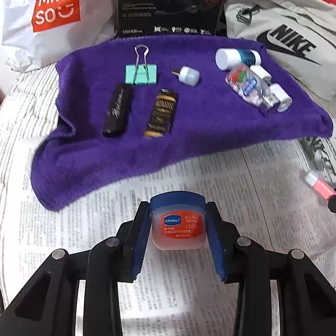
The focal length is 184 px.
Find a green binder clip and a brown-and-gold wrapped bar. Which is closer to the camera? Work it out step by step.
Green binder clip: at (140, 73), depth ≈ 22.1 cm
Brown-and-gold wrapped bar: at (161, 112), depth ≈ 19.3 cm
Depths: 19.3 < 22.1
Closer: brown-and-gold wrapped bar
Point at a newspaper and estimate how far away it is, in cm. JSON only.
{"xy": [210, 173], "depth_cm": 17.9}
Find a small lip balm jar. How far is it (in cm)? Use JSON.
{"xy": [178, 223], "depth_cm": 10.2}
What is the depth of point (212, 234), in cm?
9.2
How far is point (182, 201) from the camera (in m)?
0.11
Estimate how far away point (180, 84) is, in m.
0.23
